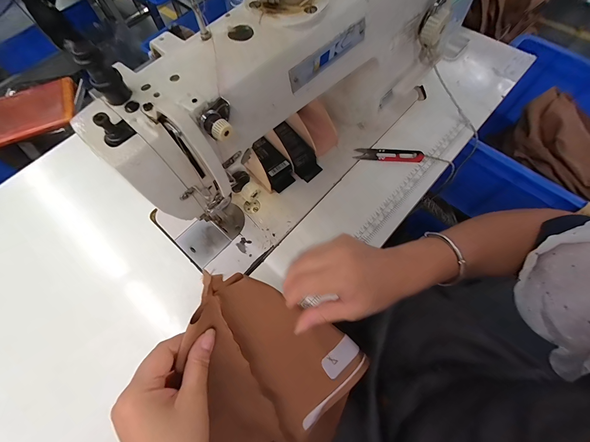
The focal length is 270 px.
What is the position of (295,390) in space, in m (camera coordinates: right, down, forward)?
(0.000, 0.194, 0.309)

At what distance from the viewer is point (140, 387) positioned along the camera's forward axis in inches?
8.54

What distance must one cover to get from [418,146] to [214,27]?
0.35 meters

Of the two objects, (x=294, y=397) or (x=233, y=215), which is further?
(x=233, y=215)

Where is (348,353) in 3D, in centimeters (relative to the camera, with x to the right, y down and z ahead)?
(6.6, 16.4, 33.6)

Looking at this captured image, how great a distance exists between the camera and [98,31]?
1292mm

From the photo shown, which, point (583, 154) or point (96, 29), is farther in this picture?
point (96, 29)

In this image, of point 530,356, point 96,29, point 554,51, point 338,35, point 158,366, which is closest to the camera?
point 158,366

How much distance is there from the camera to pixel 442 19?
341 millimetres

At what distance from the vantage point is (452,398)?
329 mm

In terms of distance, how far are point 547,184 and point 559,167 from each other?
0.269ft

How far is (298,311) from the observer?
316 millimetres

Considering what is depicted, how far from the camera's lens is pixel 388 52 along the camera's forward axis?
0.35 meters

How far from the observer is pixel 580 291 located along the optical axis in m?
0.25

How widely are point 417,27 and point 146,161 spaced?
381 mm

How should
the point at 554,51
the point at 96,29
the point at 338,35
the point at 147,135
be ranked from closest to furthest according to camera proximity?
the point at 147,135
the point at 338,35
the point at 554,51
the point at 96,29

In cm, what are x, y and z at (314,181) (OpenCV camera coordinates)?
(3.1, -6.2, 43.1)

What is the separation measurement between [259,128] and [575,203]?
0.55 m

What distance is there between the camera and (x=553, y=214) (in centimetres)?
31.1

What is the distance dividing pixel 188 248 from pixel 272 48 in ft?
0.93

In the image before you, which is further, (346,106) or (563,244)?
(346,106)

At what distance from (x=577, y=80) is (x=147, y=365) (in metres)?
0.91

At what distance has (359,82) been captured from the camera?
1.253ft
